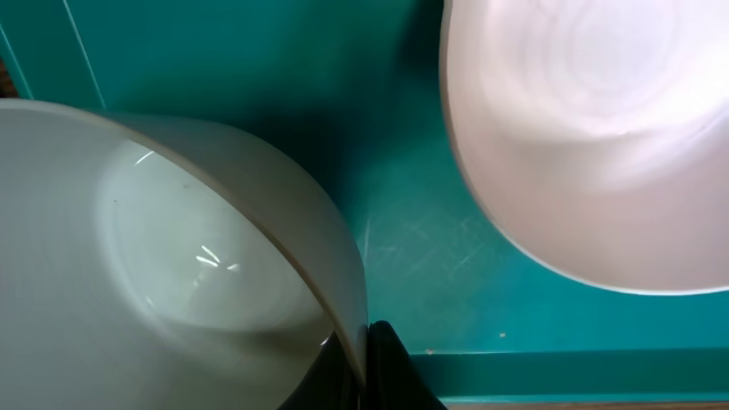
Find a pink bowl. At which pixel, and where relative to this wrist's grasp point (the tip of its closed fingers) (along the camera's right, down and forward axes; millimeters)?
(592,125), offset (74, -60, 23)

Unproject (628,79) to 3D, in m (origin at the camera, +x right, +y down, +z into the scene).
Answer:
(0.080, -0.039, 0.112)

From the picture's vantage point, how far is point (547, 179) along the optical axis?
11.5 cm

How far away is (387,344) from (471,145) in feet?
0.168

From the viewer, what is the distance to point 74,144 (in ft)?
0.336

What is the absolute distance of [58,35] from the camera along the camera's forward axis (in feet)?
0.399

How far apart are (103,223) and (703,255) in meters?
0.183

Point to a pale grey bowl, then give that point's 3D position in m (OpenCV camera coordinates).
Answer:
[171, 238], at (-0.070, 0.012, 0.133)

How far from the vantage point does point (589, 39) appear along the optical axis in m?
0.108

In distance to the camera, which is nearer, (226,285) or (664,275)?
(664,275)

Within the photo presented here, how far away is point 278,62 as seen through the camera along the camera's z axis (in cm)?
12.4

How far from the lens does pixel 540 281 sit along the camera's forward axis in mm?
152

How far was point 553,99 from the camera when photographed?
11.5 cm

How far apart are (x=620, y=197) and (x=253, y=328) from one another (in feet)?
0.444

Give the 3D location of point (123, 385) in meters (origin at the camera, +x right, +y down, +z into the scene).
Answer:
(-0.083, 0.061, 0.125)

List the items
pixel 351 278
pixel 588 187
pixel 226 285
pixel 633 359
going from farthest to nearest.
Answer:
1. pixel 633 359
2. pixel 226 285
3. pixel 588 187
4. pixel 351 278

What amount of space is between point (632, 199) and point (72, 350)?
0.607 feet

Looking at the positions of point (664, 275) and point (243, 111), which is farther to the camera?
point (243, 111)

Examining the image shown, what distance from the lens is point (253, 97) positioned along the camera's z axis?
0.129m
